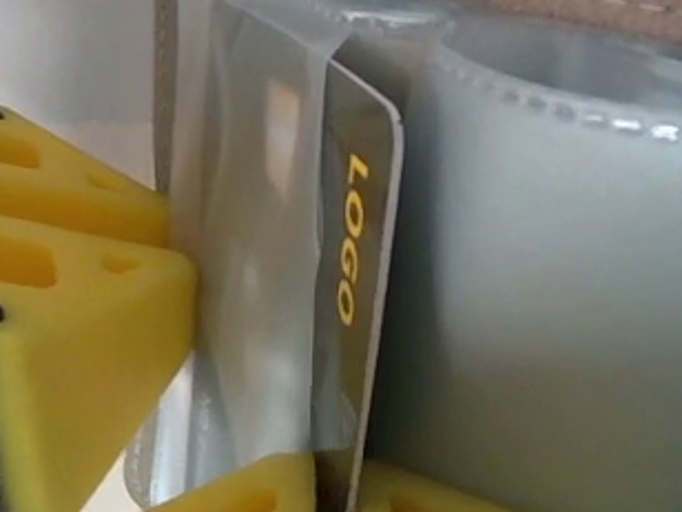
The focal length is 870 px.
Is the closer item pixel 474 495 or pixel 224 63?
pixel 474 495

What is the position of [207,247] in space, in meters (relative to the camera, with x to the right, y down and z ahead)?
(-0.018, -0.001, 0.116)

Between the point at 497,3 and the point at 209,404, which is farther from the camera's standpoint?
the point at 209,404

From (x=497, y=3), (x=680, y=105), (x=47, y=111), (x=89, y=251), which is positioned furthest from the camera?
(x=47, y=111)

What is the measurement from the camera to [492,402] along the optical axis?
7.9 centimetres

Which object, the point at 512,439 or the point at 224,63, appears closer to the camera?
the point at 512,439

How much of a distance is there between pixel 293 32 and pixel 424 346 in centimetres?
3.6

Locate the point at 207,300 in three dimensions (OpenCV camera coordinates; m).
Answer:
(-0.018, 0.006, 0.117)

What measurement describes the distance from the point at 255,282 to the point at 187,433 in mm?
37

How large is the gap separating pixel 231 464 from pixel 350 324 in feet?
0.125

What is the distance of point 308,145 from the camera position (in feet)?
0.295

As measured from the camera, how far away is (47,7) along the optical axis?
0.180 metres

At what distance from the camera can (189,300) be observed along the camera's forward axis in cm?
11.6

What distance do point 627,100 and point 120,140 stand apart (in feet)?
0.363

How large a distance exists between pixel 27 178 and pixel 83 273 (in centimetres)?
2.3

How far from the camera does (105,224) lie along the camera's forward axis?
0.124 metres

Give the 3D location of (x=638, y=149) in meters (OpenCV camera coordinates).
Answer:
(0.022, -0.008, 0.065)

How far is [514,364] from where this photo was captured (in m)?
0.076

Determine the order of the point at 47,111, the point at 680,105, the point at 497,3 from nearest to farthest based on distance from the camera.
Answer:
the point at 680,105, the point at 497,3, the point at 47,111

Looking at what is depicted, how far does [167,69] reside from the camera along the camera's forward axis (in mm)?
135

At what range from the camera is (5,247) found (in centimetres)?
10.2

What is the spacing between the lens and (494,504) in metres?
0.081
